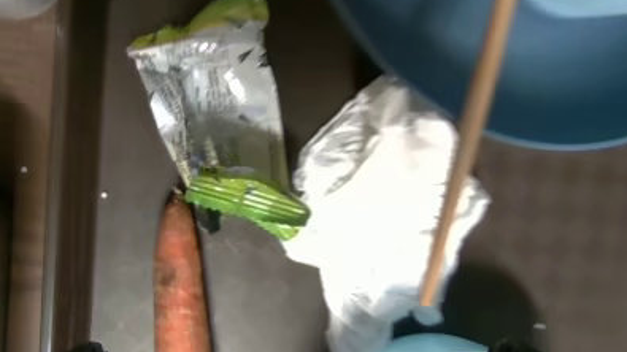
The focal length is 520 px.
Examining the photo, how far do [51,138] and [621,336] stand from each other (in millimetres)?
276

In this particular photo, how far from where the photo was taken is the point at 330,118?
0.215 metres

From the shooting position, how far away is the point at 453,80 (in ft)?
0.698

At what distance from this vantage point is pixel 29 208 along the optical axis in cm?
19.8

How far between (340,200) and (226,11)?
8.5 centimetres

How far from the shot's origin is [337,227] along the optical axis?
0.210 m

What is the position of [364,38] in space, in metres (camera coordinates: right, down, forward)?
(0.016, -0.044, 0.166)

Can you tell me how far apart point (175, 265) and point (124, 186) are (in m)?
0.039

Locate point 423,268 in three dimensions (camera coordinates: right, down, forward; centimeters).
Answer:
(4.5, 3.8, 21.4)

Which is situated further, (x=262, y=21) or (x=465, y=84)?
(x=465, y=84)

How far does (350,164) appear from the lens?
8.17 inches

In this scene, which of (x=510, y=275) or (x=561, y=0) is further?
(x=510, y=275)

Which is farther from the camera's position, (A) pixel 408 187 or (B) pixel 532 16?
(B) pixel 532 16

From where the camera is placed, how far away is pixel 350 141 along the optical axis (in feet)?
0.690

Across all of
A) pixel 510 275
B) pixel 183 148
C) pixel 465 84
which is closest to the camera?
pixel 183 148

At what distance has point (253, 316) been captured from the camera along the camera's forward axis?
0.218m

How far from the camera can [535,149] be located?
236 millimetres

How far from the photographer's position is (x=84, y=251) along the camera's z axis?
0.201 metres

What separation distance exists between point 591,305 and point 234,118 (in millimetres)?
192

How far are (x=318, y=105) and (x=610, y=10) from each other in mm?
112

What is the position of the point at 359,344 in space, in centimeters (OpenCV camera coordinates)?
(1.9, 7.2, 21.9)

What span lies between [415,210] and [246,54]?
88 mm

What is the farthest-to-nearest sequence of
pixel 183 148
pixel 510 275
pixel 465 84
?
pixel 510 275 > pixel 465 84 > pixel 183 148
